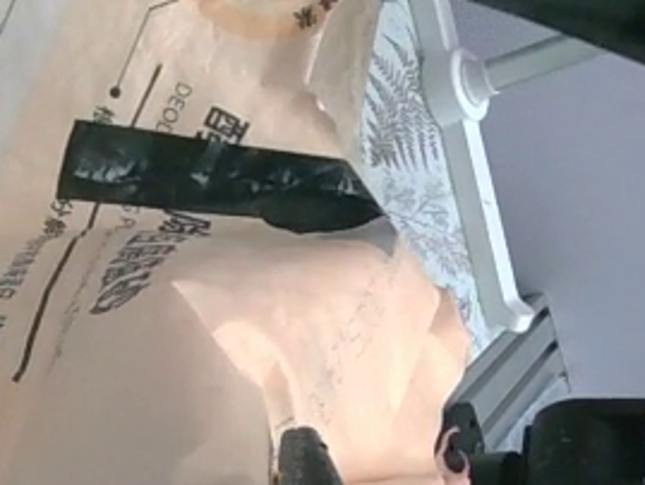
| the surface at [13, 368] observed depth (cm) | 16 |
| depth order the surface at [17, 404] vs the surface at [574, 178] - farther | surface at [574, 178] |
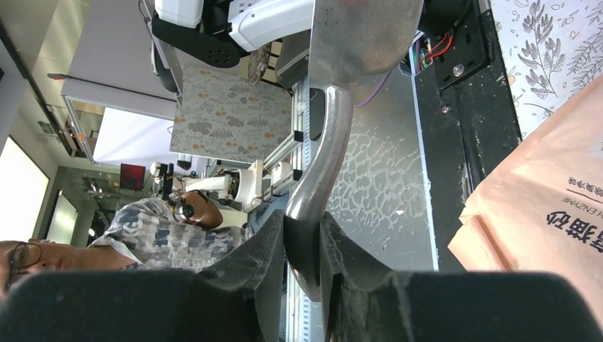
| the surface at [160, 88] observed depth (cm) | 202 |
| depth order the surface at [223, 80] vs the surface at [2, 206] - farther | surface at [2, 206] |
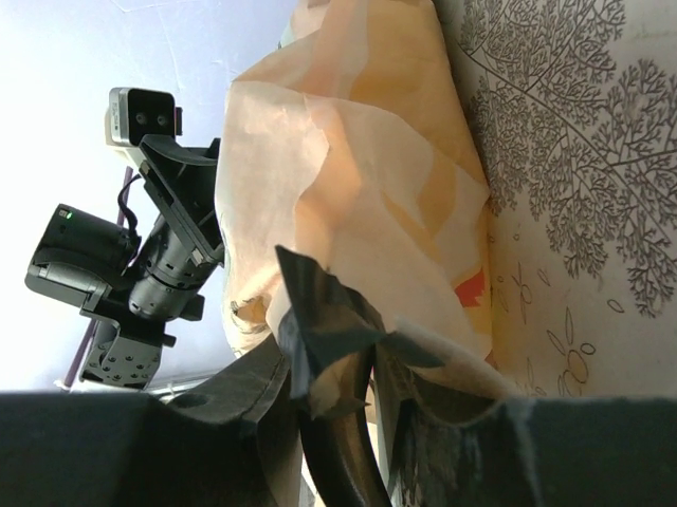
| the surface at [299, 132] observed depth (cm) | 14 |
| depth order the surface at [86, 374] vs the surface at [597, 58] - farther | surface at [86, 374] |
